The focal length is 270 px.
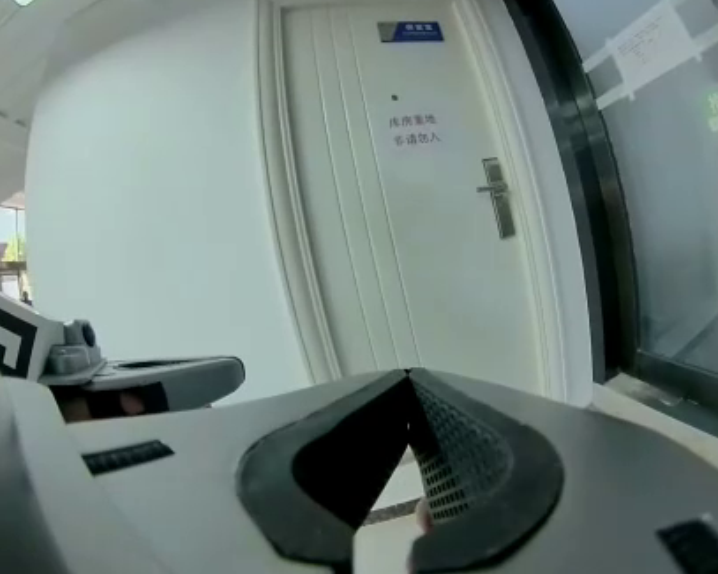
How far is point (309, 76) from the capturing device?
0.855m

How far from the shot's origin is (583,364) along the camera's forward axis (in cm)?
98.5

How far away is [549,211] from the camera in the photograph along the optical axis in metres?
0.892

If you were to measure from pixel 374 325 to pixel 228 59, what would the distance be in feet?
3.928

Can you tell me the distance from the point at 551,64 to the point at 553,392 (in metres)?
1.526

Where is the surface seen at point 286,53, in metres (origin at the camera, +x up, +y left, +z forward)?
(0.916, 0.339, 0.839)

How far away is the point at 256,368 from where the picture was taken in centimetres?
95.0

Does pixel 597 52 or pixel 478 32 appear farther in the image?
pixel 478 32

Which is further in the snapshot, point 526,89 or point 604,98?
point 526,89

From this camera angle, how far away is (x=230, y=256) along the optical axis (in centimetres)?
90.2

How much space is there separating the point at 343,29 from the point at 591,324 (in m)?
1.727

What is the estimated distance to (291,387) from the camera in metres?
0.958

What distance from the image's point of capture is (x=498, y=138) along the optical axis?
87.2 cm

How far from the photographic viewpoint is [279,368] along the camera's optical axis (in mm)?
950

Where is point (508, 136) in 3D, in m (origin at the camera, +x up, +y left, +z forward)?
(0.594, -0.588, 0.842)

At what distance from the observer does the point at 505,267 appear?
95.7 centimetres

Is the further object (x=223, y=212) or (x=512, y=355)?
(x=512, y=355)

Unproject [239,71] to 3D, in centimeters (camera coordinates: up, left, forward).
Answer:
(79.8, 50.6, 81.3)

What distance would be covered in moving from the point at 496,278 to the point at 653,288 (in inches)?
26.93

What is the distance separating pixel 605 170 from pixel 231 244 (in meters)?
1.504

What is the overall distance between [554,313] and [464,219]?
1.844 ft
